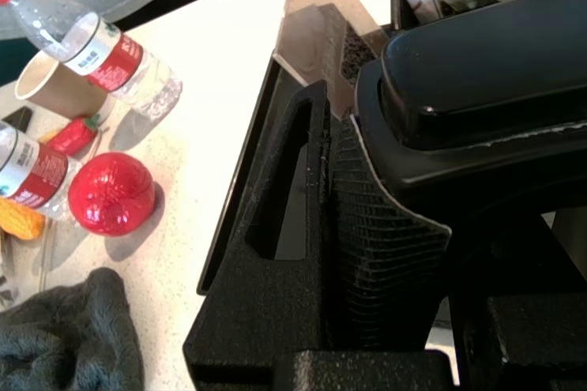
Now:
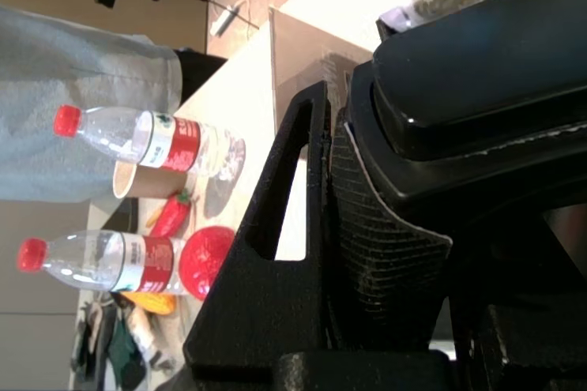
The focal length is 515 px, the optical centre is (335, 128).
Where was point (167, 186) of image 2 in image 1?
[79, 104]
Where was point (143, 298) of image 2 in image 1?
[5, 215]
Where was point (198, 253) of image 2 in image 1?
[100, 175]
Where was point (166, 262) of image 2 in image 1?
[55, 177]
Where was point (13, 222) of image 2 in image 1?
out of view
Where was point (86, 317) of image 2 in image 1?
out of view
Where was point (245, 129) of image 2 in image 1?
[187, 72]
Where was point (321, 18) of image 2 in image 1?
out of view
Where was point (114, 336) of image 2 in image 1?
out of view
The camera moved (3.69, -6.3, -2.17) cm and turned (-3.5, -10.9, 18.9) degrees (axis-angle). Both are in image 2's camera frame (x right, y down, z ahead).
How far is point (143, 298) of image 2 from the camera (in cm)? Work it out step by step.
Match in image 1: (5, 215)
Lens distortion: small
Without the rotation = (5, 215) rotated by (3.5, 10.9, -18.9) degrees = (166, 254)
Parallax in y = 254 - 298 = -44 px
Pixels from centre = 254 - 128 = 126 px
Depth = (focal length * move down - pixels from centre * move ahead) / parallax = (515 * (-6.3) - 126 * (-2.17)) / (-44) = (-3244.5 - (-273.42)) / (-44) = -2971.08 / (-44) = 67.5 cm
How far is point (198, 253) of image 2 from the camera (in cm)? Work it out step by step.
Match in image 1: (100, 175)
Lens distortion: small
Without the rotation = (100, 175) rotated by (3.5, 10.9, -18.9) degrees = (230, 195)
Parallax in y = 195 - 253 = -58 px
Pixels from centre = 195 - 128 = 67 px
Depth = (focal length * move down - pixels from centre * move ahead) / parallax = (515 * (-6.3) - 67 * (-2.17)) / (-58) = (-3244.5 - (-145.39)) / (-58) = -3099.11 / (-58) = 53.4 cm
